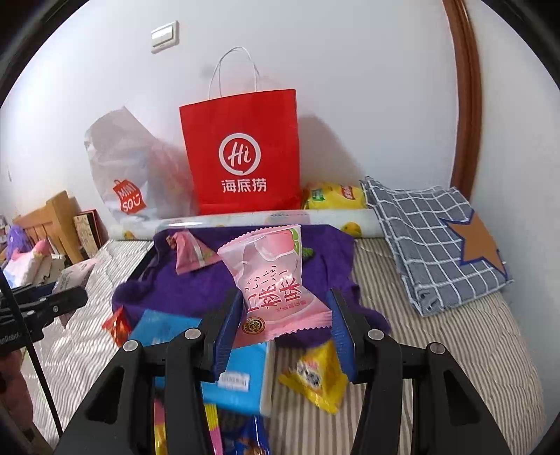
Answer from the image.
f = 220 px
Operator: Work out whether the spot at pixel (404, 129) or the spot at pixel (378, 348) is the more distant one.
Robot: spot at pixel (404, 129)
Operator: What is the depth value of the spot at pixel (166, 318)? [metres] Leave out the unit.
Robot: 0.192
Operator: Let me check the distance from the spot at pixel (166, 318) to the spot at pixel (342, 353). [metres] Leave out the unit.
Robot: 0.193
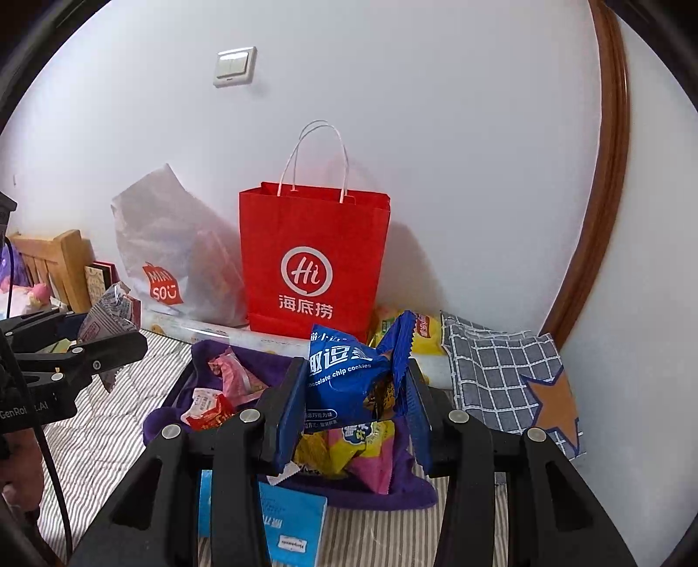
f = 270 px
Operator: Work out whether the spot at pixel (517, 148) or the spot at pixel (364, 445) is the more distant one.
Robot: spot at pixel (517, 148)
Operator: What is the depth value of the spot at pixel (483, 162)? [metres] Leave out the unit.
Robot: 0.408
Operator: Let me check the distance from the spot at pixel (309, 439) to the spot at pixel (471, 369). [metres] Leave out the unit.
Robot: 0.266
